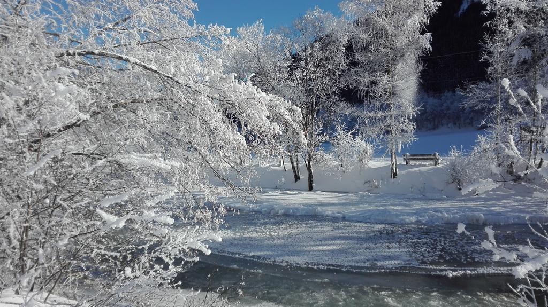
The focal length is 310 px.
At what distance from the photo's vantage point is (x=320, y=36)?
15.5 m

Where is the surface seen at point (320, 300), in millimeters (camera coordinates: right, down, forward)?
(811, 2558, 5422)

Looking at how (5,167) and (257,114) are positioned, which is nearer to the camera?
(5,167)

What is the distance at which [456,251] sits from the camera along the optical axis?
7.50 metres

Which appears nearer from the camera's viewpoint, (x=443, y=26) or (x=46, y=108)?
(x=46, y=108)

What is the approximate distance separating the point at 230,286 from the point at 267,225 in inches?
190

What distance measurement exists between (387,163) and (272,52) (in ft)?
29.5

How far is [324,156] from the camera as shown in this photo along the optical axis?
1655cm

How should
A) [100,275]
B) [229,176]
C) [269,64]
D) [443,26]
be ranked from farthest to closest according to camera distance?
1. [443,26]
2. [269,64]
3. [229,176]
4. [100,275]

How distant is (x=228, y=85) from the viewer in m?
3.21

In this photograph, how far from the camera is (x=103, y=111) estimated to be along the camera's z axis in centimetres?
293

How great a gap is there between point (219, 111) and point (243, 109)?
10.7 inches

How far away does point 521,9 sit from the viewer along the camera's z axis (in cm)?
1262

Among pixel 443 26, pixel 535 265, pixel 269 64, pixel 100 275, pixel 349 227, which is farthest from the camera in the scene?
pixel 443 26

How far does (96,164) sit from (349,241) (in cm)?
759

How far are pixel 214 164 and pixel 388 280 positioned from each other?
4.53 m

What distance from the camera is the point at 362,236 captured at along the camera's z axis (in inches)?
346

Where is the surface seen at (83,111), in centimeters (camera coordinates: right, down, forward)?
(-166, -37, 273)

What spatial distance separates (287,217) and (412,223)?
415cm

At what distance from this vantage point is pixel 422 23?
45.0 ft

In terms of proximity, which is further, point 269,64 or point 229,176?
point 269,64

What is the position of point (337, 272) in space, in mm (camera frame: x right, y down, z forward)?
(1336, 2515, 6598)

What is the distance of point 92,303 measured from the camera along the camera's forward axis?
2.35 meters
